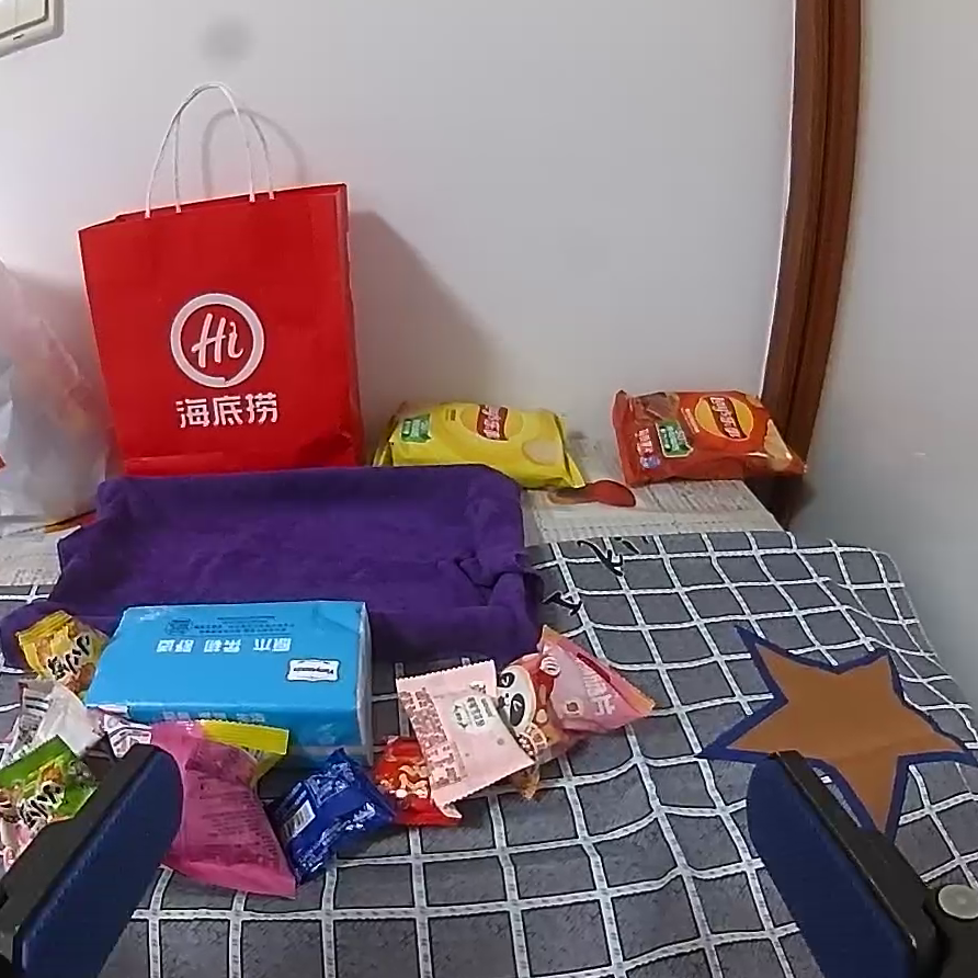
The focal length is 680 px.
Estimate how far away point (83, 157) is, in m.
0.490
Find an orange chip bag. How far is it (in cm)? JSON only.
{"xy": [716, 430], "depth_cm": 64.5}
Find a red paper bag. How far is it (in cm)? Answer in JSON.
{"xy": [223, 307], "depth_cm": 50.6}
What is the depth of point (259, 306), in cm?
50.8
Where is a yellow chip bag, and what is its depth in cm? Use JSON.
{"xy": [515, 441], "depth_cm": 62.3}
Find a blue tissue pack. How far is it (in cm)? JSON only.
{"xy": [265, 663], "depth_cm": 34.2}
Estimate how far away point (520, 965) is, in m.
0.260
